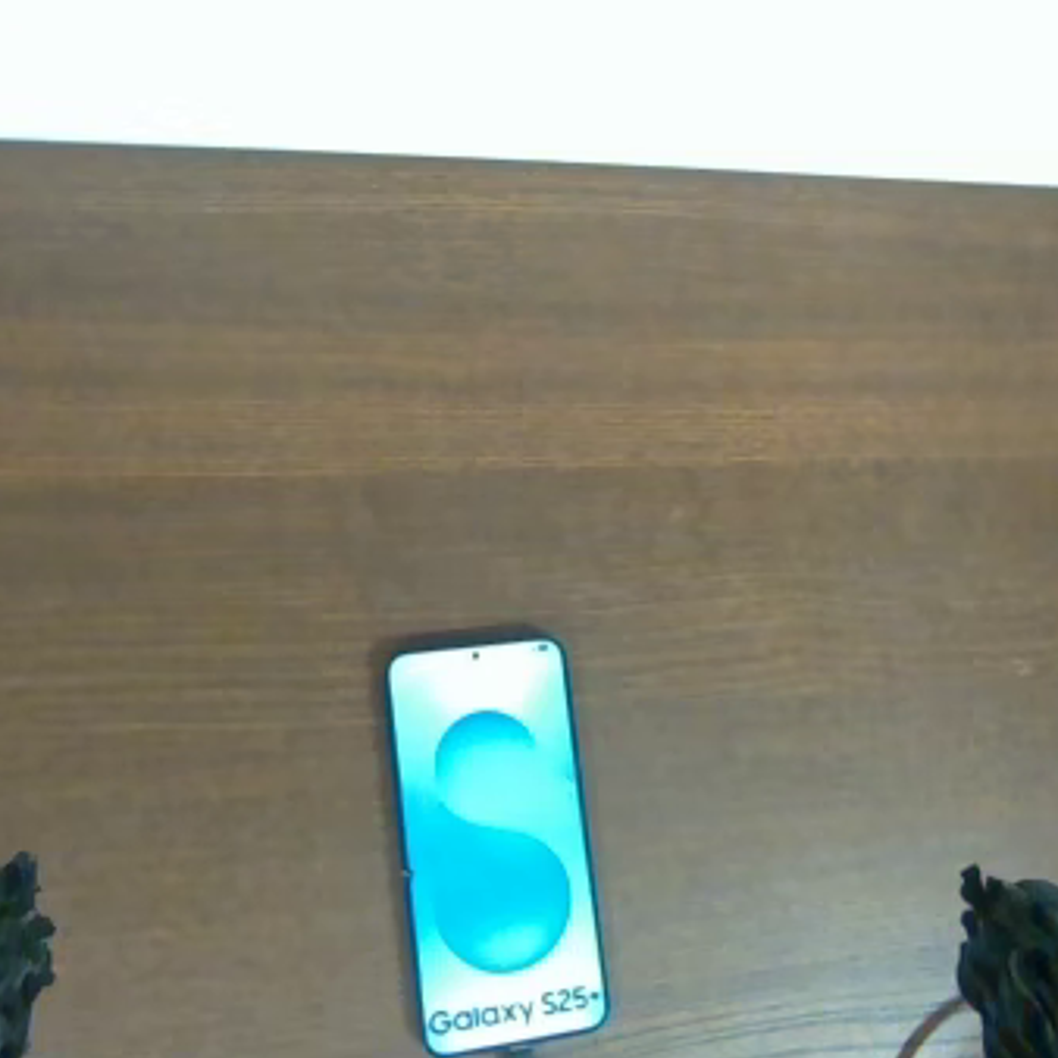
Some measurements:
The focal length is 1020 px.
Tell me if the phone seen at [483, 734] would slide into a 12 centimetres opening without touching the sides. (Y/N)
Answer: Y
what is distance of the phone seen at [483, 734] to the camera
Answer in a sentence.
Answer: From the lens, the phone seen at [483, 734] is about 41.3 centimetres away.
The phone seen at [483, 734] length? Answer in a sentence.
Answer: The real-world length of the phone seen at [483, 734] comes to approximately 15.6 centimetres.
